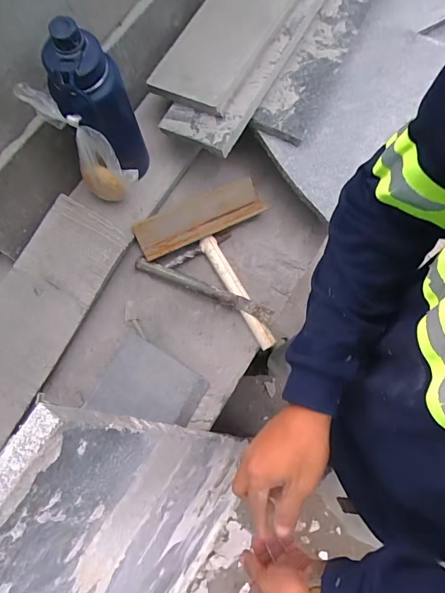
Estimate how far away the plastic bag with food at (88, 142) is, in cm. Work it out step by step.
Opposite edges: (19, 83), (128, 194)
Actual size ≈ 21.3 cm
Size in pixels = √((128 - 19)² + (194 - 83)²) = 156 px
Focal length ≈ 380 px
Distance from the camera = focal length × actual size / size in pixels = 380 × 21.3 / 156 = 51.9 cm
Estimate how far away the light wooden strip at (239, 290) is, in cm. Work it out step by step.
Opposite edges: (205, 238), (270, 348)
Actual size ≈ 20.8 cm
Size in pixels = √((270 - 205)² + (348 - 238)²) = 128 px
Distance from the camera = focal length × actual size / size in pixels = 380 × 20.8 / 128 = 61.8 cm
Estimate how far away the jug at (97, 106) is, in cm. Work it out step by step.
Opposite edges: (49, 22), (140, 179)
Actual size ≈ 24.2 cm
Size in pixels = √((140 - 49)² + (179 - 22)²) = 181 px
Distance from the camera = focal length × actual size / size in pixels = 380 × 24.2 / 181 = 50.8 cm
